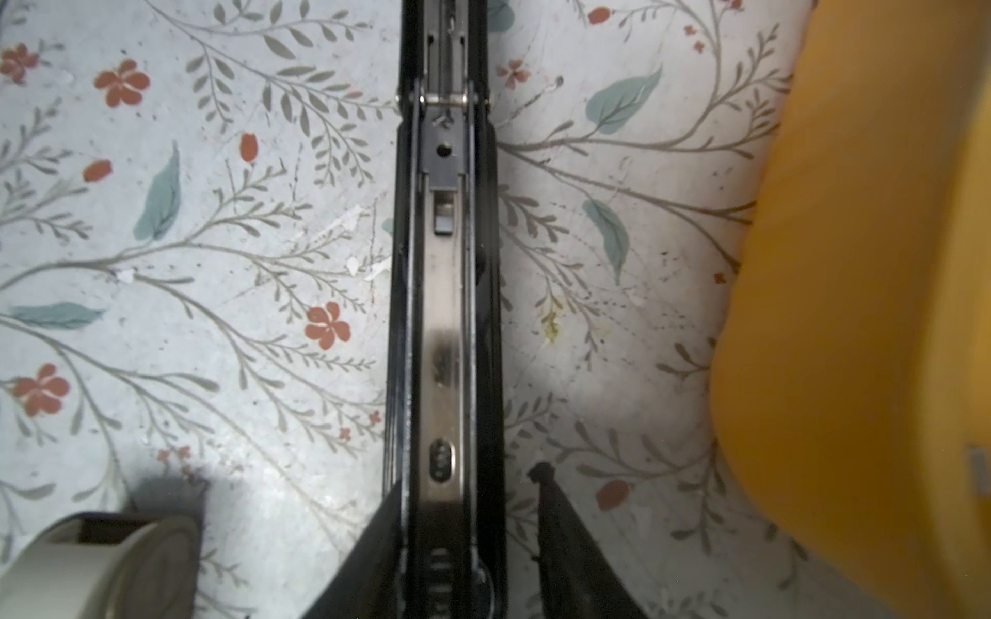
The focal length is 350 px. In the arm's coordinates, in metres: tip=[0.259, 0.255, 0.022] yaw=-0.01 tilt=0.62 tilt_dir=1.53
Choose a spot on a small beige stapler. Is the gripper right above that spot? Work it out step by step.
Small beige stapler: pixel (97, 563)
Where the gripper would land: (473, 500)
Error right in the image ≈ -0.087 m
Error up in the image ≈ -0.008 m
Image right, in the arm's axes = (cos(yaw), sin(yaw)) = (cos(-0.01), sin(-0.01)) = (1.000, -0.010)
Image up, in the arm's axes = (-sin(yaw), cos(yaw)) = (0.010, 1.000)
Move = error right × image right + error up × image up = -0.087 × (1.000, -0.010) + (-0.008) × (0.010, 1.000) = (-0.087, -0.007) m
Goal = tip + move = (0.259, 0.255) + (-0.087, -0.007) = (0.172, 0.248) m
Length of the move = √((-0.087)² + (-0.007)²) = 0.087 m
Lined up (within 0.02 m)? 0.087 ≥ 0.02, so no
